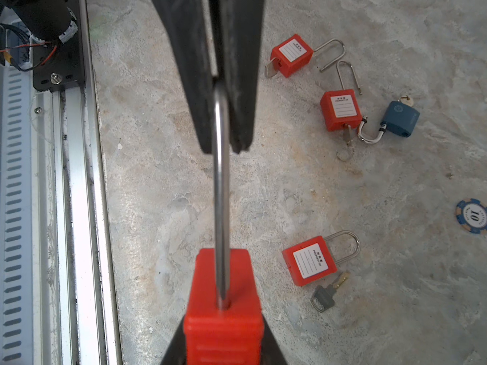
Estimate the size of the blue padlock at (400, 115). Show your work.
True size: about 4.0 cm
Edges: (393, 133), (406, 104)
Apparent size = sqrt((406 - 393)^2 + (133 - 104)^2) = 32 px
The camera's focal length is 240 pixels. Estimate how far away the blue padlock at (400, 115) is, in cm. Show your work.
Depth = focal length * true size / apparent size = 240 * 4.0 / 32 = 30.0 cm
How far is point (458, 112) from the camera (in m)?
0.335
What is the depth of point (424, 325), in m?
0.267
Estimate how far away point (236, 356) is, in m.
0.067
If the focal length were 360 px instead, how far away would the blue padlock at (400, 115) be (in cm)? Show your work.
Depth = focal length * true size / apparent size = 360 * 4.0 / 32 = 45.0 cm
